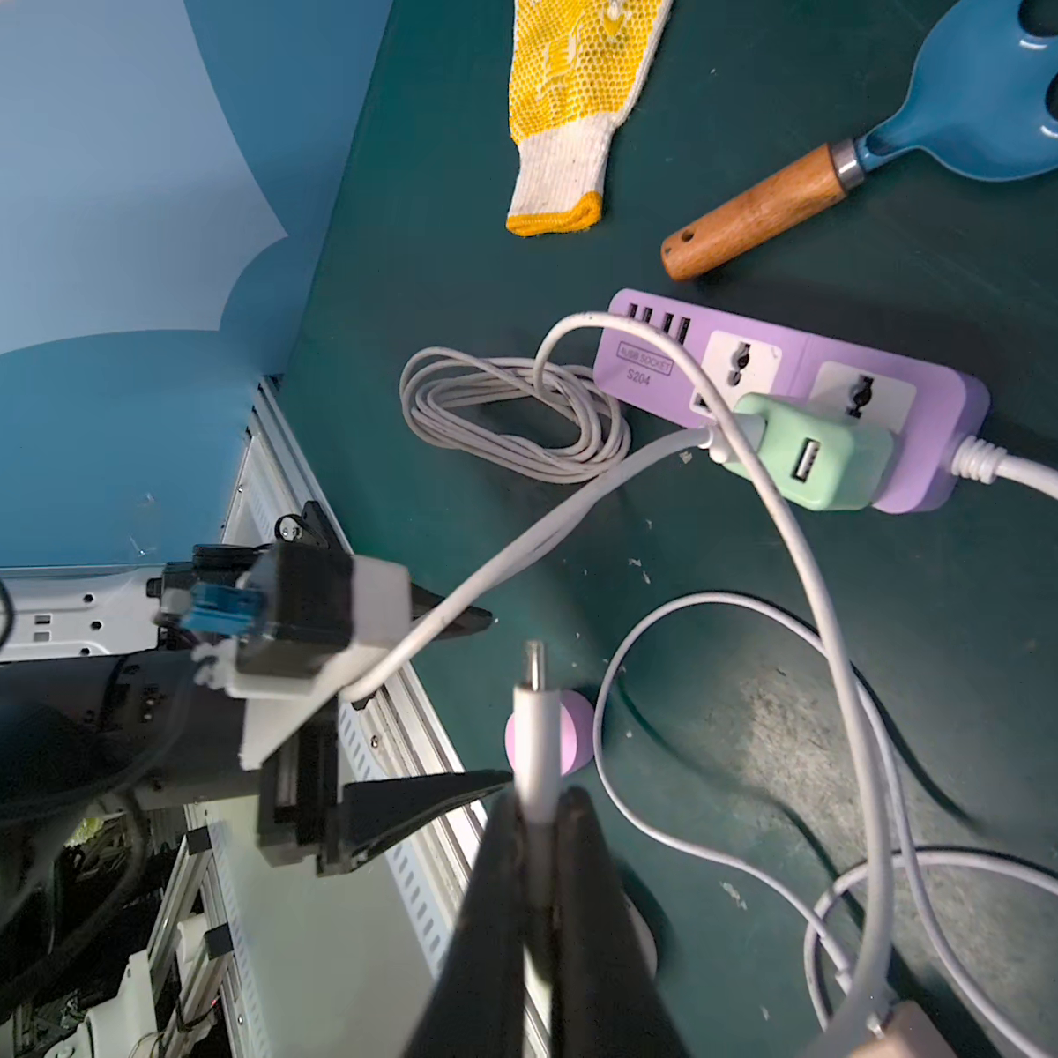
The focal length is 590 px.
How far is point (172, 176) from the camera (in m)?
0.554
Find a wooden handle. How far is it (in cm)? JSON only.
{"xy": [801, 189], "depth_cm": 24.5}
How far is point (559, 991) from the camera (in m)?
0.065
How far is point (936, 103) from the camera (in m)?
0.216
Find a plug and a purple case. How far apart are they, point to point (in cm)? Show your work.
Plug: pixel (824, 457), depth ≈ 18.2 cm
Purple case: pixel (895, 391), depth ≈ 20.0 cm
Gap across the image ≈ 4.0 cm
Depth gap = 20.0 − 18.2 = 1.8 cm
Distance = √(gap across the image² + depth gap²) = √(4.0² + 1.8²) = 4.4 cm
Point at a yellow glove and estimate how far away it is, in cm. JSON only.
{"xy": [584, 41], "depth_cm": 35.1}
